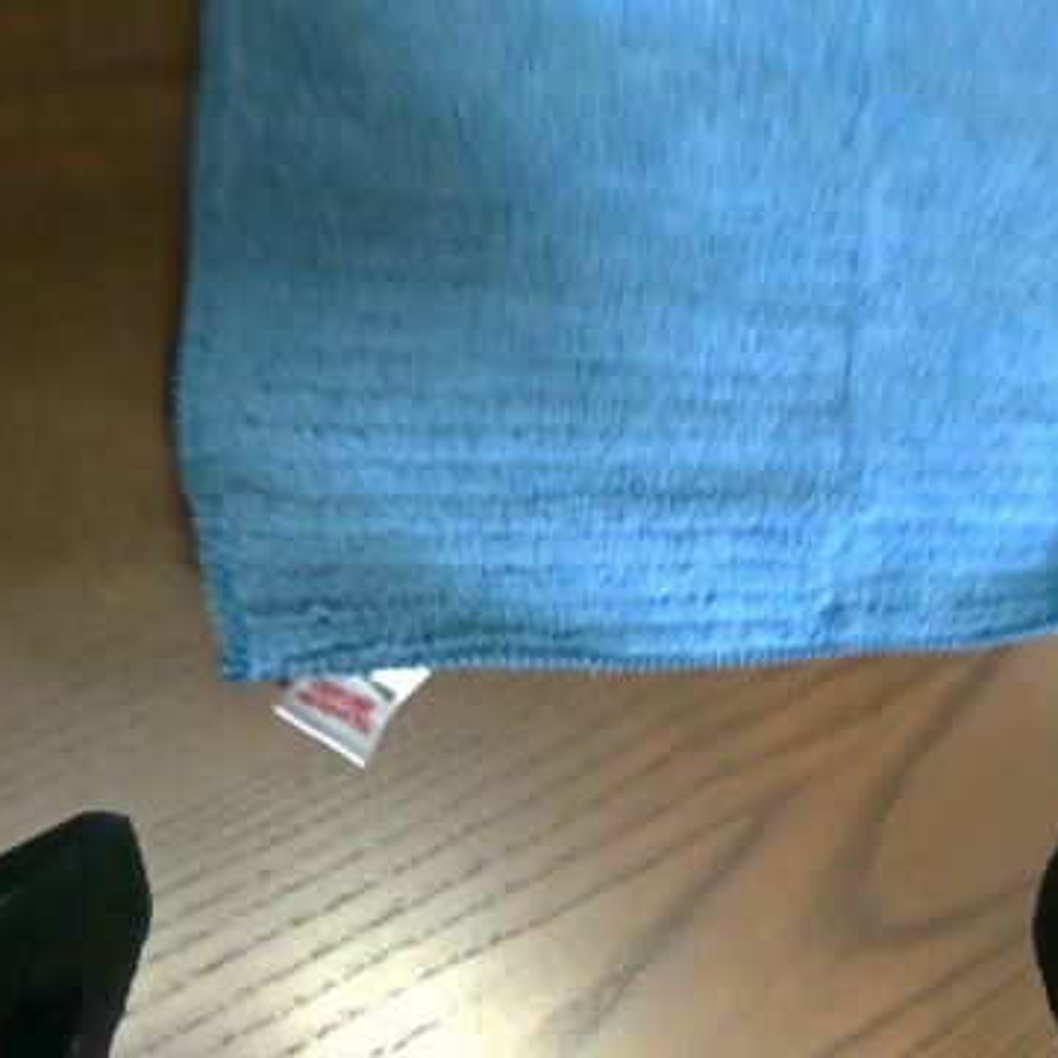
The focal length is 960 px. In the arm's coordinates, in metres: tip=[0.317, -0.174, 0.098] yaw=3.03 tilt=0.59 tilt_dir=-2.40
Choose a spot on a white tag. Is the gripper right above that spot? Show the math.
White tag: pixel (345, 706)
Spot straight below the gripper: (369, 685)
Error right in the picture ~ -0.005 m
Error up in the picture ~ -0.005 m
Picture right, in the arm's axes = (cos(yaw), sin(yaw)) = (cos(3.03), sin(3.03)) = (-0.994, 0.111)
Picture up, in the arm's axes = (-sin(yaw), cos(yaw)) = (-0.111, -0.994)
Move = error right * picture right + error up * picture up = -0.005 * (-0.994, 0.111) + (-0.005) * (-0.111, -0.994) = (0.006, 0.004) m
Goal = tip + move = (0.317, -0.174) + (0.006, 0.004) = (0.323, -0.170) m
Distance to move = sqrt(0.006**2 + 0.004**2) = 0.007 m
Lined up (within 0.02 m)? 0.007 < 0.02, so yes
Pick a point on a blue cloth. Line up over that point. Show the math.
Blue cloth: pixel (742, 310)
Spot straight below the gripper: (369, 685)
Error right in the picture ~ 0.085 m
Error up in the picture ~ 0.081 m
Picture right, in the arm's axes = (cos(yaw), sin(yaw)) = (cos(3.03), sin(3.03)) = (-0.994, 0.111)
Picture up, in the arm's axes = (-sin(yaw), cos(yaw)) = (-0.111, -0.994)
Move = error right * picture right + error up * picture up = 0.085 * (-0.994, 0.111) + 0.081 * (-0.111, -0.994) = (-0.093, -0.071) m
Goal = tip + move = (0.317, -0.174) + (-0.093, -0.071) = (0.224, -0.245) m
Distance to move = sqrt((-0.093)**2 + (-0.071)**2) = 0.117 m
Already lined up (within 0.02 m)? 0.117 >= 0.02, so no
